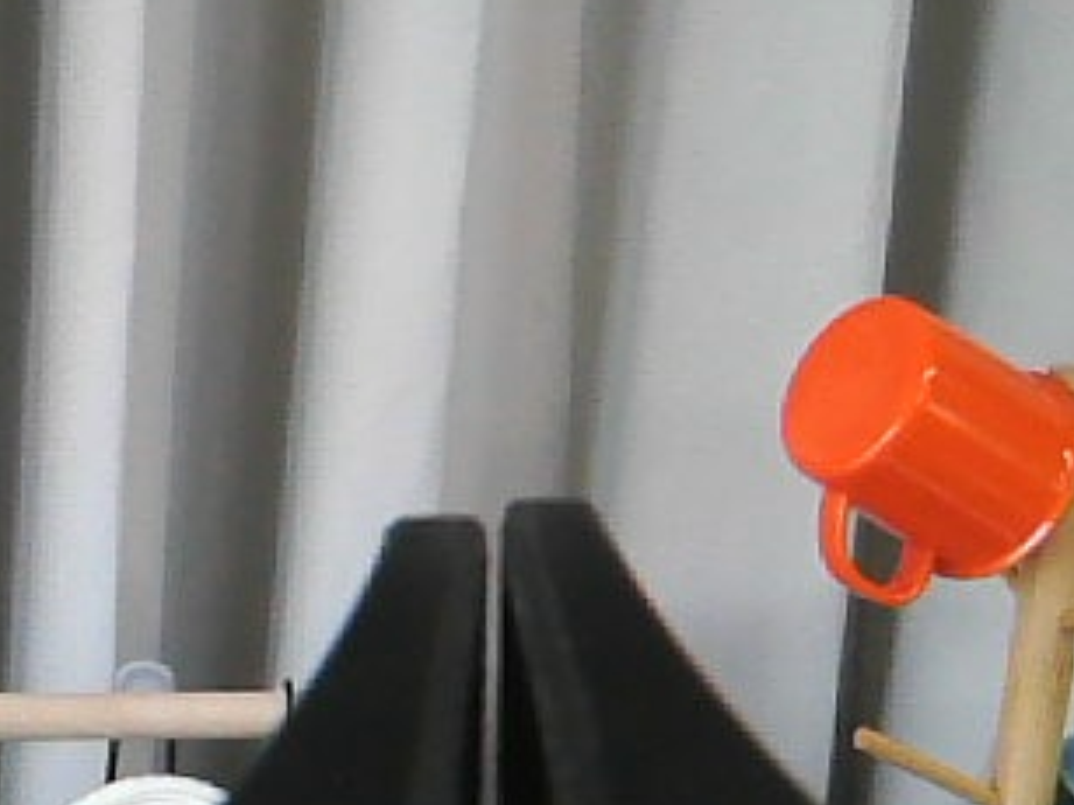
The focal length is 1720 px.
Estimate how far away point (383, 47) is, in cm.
63.2
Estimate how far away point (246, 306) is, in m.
0.686
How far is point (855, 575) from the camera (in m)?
0.541
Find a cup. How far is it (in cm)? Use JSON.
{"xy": [918, 428], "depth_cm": 51.6}
